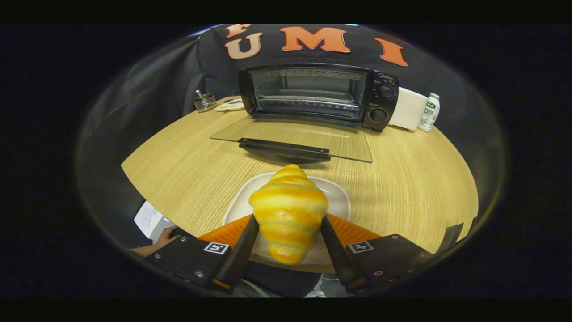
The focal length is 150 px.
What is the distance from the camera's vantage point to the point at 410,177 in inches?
8.00

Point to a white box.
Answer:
[411, 110]

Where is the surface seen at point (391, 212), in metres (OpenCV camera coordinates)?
(0.144, 0.075, 0.163)

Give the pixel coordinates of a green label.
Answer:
(430, 112)

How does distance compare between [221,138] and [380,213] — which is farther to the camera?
[221,138]

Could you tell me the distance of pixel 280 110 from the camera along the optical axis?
36.1cm

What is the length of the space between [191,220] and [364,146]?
1.152 feet

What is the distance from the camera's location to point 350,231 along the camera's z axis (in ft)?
0.318

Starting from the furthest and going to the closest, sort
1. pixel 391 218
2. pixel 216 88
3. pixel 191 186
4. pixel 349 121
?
pixel 216 88 → pixel 349 121 → pixel 191 186 → pixel 391 218

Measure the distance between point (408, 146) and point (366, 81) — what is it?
206mm

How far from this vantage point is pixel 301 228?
10.5 centimetres

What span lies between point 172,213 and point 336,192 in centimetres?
26.8

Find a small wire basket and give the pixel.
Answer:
[204,102]

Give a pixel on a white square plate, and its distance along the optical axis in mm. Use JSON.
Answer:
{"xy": [338, 197], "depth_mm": 184}

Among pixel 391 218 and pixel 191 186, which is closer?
pixel 391 218

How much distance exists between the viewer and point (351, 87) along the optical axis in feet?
1.213

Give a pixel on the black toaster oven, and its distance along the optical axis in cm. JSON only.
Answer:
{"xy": [317, 96], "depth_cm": 34.0}

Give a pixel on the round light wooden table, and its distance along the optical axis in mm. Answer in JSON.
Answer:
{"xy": [402, 179], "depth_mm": 204}

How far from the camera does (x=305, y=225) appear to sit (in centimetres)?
10.6

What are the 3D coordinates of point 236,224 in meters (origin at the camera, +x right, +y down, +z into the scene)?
(-0.048, 0.059, 0.114)

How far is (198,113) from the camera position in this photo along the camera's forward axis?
572 mm

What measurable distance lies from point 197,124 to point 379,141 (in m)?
0.586

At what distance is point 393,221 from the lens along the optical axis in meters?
0.152
